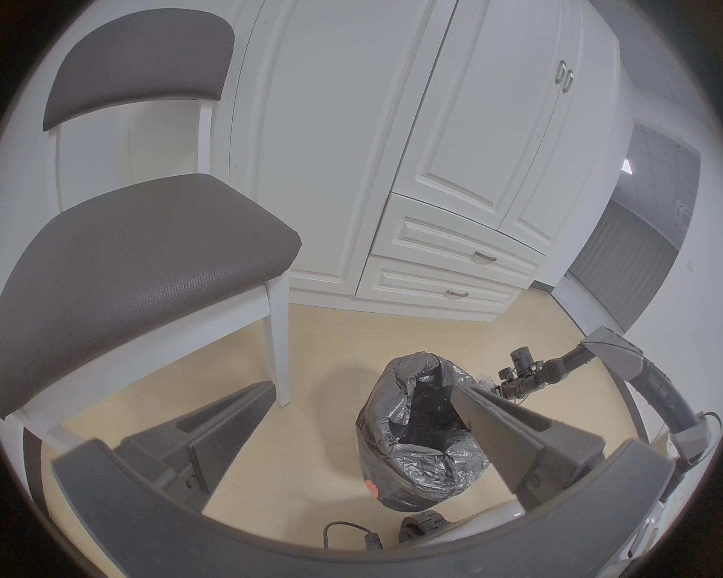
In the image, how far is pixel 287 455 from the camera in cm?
33.2

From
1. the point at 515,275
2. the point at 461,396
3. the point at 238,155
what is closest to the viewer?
the point at 461,396

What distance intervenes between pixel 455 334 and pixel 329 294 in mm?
564

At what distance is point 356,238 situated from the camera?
532 millimetres

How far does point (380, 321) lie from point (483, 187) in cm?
57.0

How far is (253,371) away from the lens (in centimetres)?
46.4

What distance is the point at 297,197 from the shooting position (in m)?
0.44

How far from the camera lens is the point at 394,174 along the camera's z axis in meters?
0.43

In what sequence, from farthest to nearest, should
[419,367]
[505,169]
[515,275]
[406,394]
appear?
1. [515,275]
2. [505,169]
3. [419,367]
4. [406,394]

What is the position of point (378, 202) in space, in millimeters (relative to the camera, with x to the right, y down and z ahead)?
(44, -223, 471)

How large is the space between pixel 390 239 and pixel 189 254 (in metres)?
0.49

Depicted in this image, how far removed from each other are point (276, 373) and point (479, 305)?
2.778ft

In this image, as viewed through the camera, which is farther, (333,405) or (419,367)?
(333,405)

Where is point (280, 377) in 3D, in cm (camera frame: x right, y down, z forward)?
(-14.6, 15.9, 31.9)

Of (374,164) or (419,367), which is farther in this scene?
(374,164)

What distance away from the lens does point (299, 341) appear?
0.58 m

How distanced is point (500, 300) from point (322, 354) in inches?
32.40

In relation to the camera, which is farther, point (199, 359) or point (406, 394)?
point (199, 359)

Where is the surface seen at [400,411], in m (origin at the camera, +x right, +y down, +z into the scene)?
(0.056, 0.177, 0.251)

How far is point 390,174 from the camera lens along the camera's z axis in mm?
427

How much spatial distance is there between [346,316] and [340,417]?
0.35m

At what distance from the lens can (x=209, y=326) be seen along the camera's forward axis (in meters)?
0.15

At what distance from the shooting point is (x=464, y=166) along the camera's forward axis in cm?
42.1
